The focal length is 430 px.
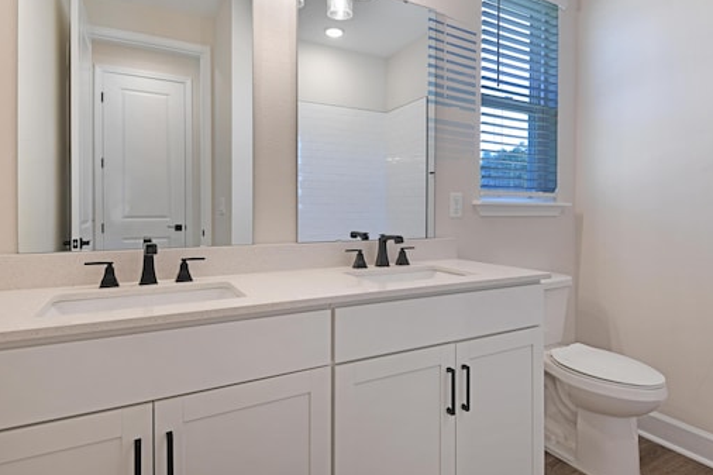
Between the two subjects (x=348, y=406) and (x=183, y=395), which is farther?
(x=348, y=406)

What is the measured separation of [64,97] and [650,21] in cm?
252

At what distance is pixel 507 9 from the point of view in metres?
2.09

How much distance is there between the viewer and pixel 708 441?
1824mm

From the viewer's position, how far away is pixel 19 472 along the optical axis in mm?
884

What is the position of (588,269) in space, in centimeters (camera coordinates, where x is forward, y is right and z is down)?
(236, 134, 19)

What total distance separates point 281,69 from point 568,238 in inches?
71.6

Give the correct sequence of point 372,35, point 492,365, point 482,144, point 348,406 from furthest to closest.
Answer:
point 482,144
point 372,35
point 492,365
point 348,406

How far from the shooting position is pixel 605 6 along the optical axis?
2.18m

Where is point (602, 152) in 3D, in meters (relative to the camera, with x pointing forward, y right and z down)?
(2.24, 1.37, -0.47)

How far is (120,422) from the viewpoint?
0.94 metres

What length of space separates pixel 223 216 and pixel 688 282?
208 centimetres

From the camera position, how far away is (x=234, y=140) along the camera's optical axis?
5.00 feet

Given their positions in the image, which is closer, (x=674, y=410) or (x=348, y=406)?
(x=348, y=406)

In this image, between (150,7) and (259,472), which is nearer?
(259,472)

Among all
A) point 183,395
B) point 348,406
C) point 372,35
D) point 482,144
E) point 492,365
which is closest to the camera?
point 183,395

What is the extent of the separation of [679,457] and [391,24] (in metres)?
2.34

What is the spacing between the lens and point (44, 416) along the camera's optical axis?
0.89 meters

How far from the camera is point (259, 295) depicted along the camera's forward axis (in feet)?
3.79

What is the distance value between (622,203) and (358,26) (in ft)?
5.36

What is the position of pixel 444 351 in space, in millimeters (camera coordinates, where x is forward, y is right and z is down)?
(1327, 278, 354)

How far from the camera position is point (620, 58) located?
2.12m

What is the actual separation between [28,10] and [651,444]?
299 centimetres
